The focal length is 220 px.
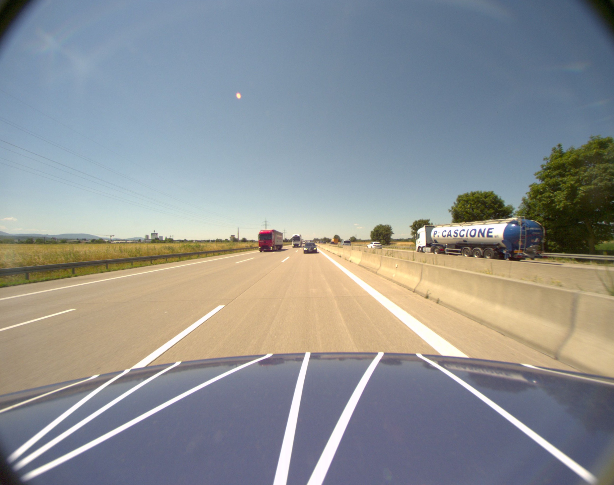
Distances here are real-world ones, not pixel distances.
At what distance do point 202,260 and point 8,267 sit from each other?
12.3 metres

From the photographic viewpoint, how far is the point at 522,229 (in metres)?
16.0

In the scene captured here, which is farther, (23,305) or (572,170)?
(572,170)

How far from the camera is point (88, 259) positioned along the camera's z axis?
15961 mm

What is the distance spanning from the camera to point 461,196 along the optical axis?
34.3 m

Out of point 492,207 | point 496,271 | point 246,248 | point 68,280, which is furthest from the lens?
point 246,248

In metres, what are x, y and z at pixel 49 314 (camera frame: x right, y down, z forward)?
(-6.65, 1.78, 5.53)

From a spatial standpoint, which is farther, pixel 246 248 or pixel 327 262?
pixel 246 248

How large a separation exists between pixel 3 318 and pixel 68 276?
821 centimetres

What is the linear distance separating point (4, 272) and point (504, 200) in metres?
47.8

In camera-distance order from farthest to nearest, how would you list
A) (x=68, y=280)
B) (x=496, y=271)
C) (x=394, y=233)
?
(x=394, y=233) > (x=68, y=280) > (x=496, y=271)

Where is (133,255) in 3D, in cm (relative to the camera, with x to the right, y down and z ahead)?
(-1625, 98, 2000)

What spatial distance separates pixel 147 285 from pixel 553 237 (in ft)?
78.4

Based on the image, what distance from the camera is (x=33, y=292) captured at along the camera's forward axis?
8338 millimetres

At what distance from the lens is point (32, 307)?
20.5 feet

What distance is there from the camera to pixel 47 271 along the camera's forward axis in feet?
36.0

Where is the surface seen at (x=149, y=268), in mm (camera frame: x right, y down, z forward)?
(-11642, 1751, 15838)

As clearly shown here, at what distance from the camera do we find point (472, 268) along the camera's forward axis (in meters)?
7.11

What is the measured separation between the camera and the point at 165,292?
7708 millimetres

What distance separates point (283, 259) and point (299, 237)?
145 feet

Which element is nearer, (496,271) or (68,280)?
(496,271)

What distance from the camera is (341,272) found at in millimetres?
11078

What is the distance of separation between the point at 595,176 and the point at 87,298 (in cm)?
3417
